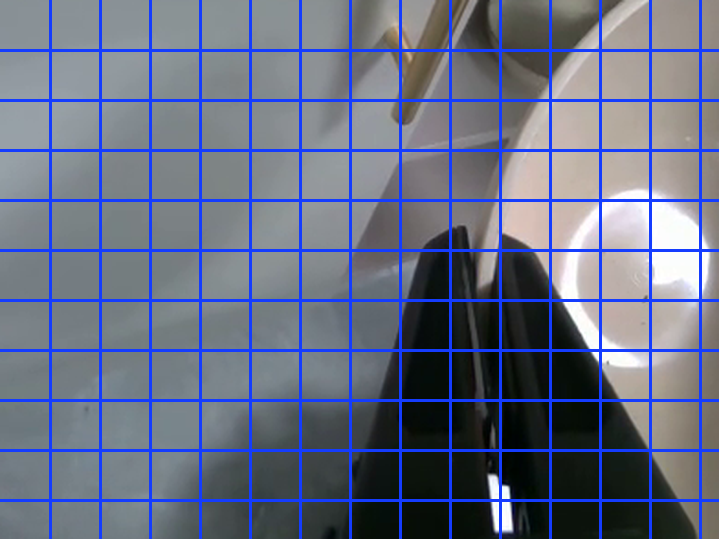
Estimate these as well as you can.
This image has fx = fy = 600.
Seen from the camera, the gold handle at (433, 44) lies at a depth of 24.3 centimetres.
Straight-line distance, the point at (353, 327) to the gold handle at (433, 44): 59.4 centimetres.
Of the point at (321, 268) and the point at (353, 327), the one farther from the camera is the point at (353, 327).
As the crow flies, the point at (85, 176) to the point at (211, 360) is 48.9 centimetres.
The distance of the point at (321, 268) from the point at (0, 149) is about 36.4 centimetres.
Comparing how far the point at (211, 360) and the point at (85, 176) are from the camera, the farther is the point at (211, 360).
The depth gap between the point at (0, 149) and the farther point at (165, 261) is 17.9 centimetres.
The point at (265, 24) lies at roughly 23.5 centimetres from the camera.
